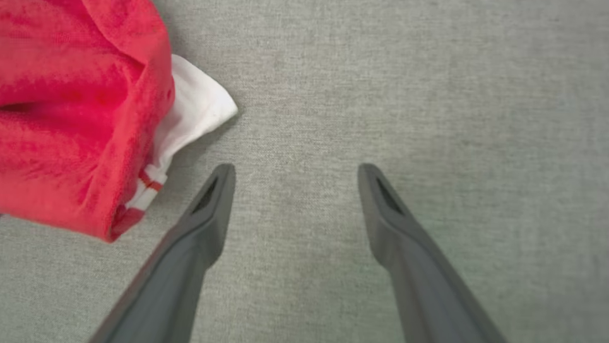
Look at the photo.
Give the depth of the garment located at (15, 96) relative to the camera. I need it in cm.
13.8 cm.
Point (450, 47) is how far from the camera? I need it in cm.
14.5 cm.
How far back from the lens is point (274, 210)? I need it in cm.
14.6 cm.
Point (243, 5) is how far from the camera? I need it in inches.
6.4 in.
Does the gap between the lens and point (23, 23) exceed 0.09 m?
Yes.
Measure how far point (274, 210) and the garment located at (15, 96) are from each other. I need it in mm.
139 mm.
